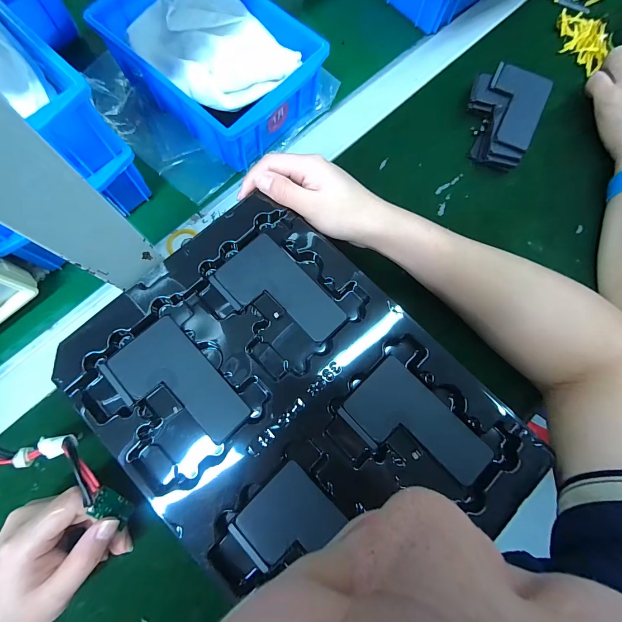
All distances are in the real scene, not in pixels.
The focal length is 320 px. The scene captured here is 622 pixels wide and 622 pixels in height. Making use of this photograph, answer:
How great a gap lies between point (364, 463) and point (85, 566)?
0.623 feet

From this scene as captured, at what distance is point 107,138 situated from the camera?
0.24 meters

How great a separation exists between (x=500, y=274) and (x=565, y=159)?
204mm

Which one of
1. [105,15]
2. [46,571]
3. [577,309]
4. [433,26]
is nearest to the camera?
[46,571]

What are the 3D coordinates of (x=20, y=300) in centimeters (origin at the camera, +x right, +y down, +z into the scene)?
(-25.7, -0.9, 26.9)

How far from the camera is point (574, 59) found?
1.261 ft

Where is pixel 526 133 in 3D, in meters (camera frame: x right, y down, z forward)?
(0.214, -0.178, 0.332)

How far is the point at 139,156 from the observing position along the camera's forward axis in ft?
1.03

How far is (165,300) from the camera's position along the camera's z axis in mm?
234

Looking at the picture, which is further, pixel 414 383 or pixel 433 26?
pixel 433 26

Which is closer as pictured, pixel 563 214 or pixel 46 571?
pixel 46 571

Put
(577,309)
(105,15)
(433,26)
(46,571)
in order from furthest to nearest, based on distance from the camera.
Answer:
1. (433,26)
2. (105,15)
3. (577,309)
4. (46,571)

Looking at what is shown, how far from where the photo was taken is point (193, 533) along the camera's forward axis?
0.632 feet

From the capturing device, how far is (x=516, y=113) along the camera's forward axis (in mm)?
337

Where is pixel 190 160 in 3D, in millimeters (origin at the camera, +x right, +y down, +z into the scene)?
(-128, -158, 330)

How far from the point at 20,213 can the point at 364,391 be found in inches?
8.69

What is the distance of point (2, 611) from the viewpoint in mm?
184

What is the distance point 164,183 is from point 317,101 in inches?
7.39

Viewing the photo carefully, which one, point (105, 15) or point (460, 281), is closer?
point (460, 281)

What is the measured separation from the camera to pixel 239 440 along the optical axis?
216mm

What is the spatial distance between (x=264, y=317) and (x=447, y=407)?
0.15 metres

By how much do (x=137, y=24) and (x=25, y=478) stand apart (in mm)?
427

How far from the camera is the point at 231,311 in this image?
239mm
